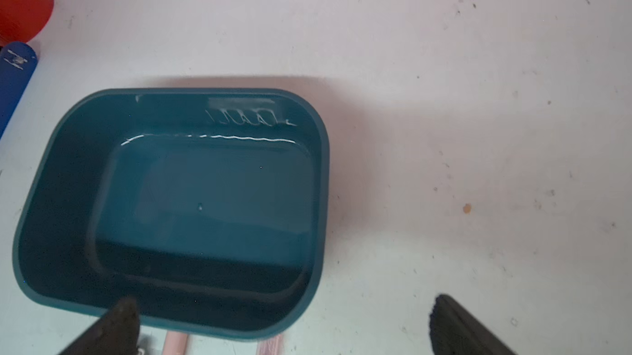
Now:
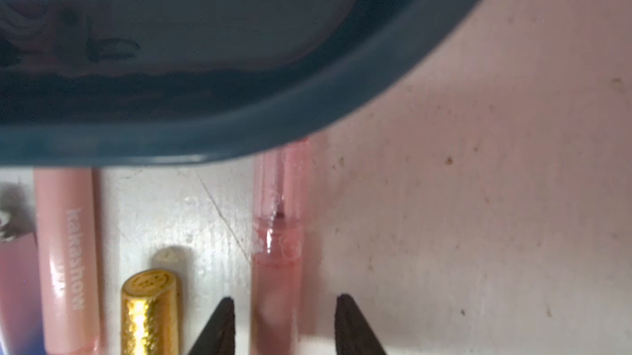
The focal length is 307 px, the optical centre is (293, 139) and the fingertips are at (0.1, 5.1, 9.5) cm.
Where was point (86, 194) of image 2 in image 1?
[183, 346]
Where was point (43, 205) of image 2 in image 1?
[167, 348]
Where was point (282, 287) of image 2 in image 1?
out of view
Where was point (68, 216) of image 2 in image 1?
out of view
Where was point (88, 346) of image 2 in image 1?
out of view
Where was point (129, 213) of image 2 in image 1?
out of view
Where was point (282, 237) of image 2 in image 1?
out of view
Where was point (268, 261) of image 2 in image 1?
out of view
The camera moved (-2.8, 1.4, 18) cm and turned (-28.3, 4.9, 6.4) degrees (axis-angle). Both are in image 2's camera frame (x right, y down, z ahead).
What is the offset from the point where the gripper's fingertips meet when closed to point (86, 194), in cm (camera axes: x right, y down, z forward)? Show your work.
Match in image 1: (183, 346)
Lens distortion: small
With the camera's turn undone = (183, 346) rotated by (28.3, -4.9, -6.4) degrees = (187, 183)
Disparity in x = 187 - 86 = 101 px
Pixels from centre = 187 - 293 = -106 px
Depth = (focal length · move right - pixels from centre · move ahead) / disparity = (307 · (-2.8) - (-106) · 18) / 101 = (-859.6 - (-1908)) / 101 = 1048.4 / 101 = 10.4 cm
Right of the camera ≈ -7.0 cm
Down from the camera ≈ 1.7 cm
From the fingertips = (right, down, depth) - fingertips = (-7.0, 1.7, 10.4) - (0.1, 5.1, 9.5) = (-7.1, -3.4, 0.9) cm
Between the fingers? no
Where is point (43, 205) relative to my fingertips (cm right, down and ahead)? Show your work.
Match in image 1: (167, 348)
Lens distortion: small
With the camera's turn undone = (167, 348) rotated by (28.3, -4.9, -6.4) degrees = (174, 186)
Disparity in x = 174 - 43 = 131 px
Pixels from centre = 174 - 293 = -119 px
Depth = (focal length · move right - pixels from centre · move ahead) / disparity = (307 · (-2.8) - (-119) · 18) / 131 = (-859.6 - (-2142)) / 131 = 1282.4 / 131 = 9.8 cm
Right of the camera = (x - centre x) · depth / focal length = (43 - 293) · 9.8 / 307 = -8.0 cm
Down from the camera = (y - centre y) · depth / focal length = (205 - 139) · 9.8 / 307 = 2.1 cm
From the fingertips = (right, down, depth) - fingertips = (-8.0, 2.1, 9.8) - (0.1, 5.1, 9.5) = (-8.1, -3.0, 0.3) cm
Between the fingers? no
